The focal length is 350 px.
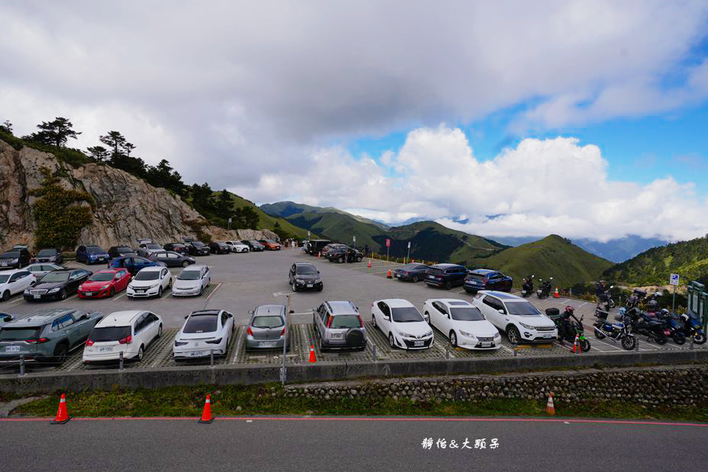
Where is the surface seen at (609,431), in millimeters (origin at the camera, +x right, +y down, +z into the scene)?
(7876, 6056, 11106)

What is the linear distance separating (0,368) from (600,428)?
20112 mm

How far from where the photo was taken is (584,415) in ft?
41.4

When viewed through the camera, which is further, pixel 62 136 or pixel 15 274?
pixel 62 136

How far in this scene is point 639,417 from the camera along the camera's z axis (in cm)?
1298

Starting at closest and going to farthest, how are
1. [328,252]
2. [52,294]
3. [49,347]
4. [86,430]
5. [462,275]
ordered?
1. [86,430]
2. [49,347]
3. [52,294]
4. [462,275]
5. [328,252]

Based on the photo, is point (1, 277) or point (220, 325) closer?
point (220, 325)

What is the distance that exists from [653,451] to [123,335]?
16648 millimetres

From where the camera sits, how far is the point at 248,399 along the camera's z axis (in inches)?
448

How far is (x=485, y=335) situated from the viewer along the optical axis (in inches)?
573

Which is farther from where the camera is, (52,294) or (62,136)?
(62,136)

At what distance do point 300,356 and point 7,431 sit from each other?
8.48m

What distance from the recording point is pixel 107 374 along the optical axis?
11257 mm

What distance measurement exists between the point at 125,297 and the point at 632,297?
2903 centimetres

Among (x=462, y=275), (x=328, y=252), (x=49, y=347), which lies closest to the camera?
(x=49, y=347)

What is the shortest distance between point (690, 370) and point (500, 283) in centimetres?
1080

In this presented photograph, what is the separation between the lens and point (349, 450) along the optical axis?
29.2 ft

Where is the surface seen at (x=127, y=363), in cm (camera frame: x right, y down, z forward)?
(-814, 460, 1227)

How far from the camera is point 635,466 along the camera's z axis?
29.6 ft

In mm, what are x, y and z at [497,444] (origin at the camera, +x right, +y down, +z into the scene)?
(3845, 5619, 9560)

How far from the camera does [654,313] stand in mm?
17642

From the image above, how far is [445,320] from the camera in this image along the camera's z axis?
52.3 ft

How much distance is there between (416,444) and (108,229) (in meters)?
52.4
